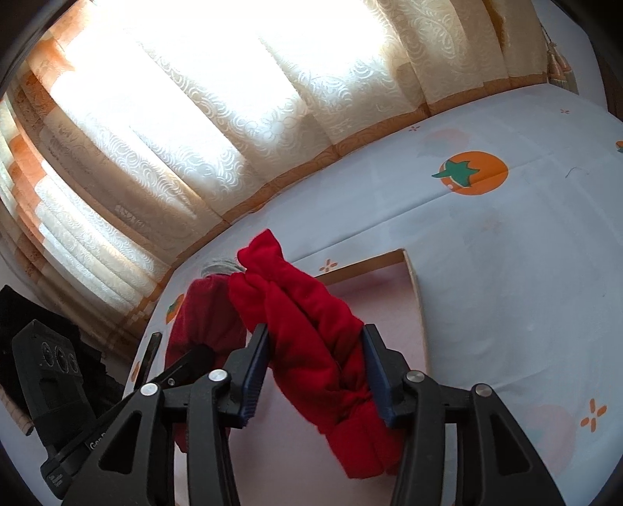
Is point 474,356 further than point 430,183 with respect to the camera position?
No

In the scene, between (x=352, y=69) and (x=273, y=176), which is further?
(x=273, y=176)

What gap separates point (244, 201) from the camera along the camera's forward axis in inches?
20.65

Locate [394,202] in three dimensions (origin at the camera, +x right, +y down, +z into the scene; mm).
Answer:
(91, -74, 251)

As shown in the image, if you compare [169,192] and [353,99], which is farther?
[169,192]

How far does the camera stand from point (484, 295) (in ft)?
0.436

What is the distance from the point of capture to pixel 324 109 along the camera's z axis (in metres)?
0.348

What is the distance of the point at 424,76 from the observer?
262mm

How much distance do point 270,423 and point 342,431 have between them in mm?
105

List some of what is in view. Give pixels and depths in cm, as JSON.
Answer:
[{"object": "brighter red underwear", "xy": [312, 339], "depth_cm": 11.3}]

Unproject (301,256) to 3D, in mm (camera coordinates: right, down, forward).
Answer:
(-14, -14, 300)

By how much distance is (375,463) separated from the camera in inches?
3.33

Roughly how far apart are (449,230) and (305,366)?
162 mm

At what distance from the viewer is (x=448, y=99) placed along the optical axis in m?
0.288

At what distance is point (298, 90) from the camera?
322 mm

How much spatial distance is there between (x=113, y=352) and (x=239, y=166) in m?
1.617

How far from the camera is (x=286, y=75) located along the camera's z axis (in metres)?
0.299

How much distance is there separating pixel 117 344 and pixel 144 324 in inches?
20.52
